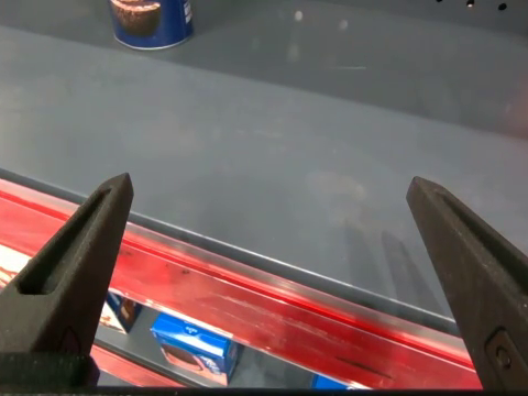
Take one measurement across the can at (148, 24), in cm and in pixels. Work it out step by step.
True size ≈ 5.7 cm
Opposite edges: (113, 24), (191, 24)
Size in the image = 191 - 113 = 78 px
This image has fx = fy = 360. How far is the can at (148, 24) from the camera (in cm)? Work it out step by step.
Depth = focal length · true size / size in the image = 360 · 5.7 / 78 = 26.3 cm
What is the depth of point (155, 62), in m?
0.256
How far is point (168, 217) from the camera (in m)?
0.173
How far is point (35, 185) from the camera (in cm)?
18.9
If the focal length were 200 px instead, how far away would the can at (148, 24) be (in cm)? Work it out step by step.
Depth = focal length · true size / size in the image = 200 · 5.7 / 78 = 14.6 cm
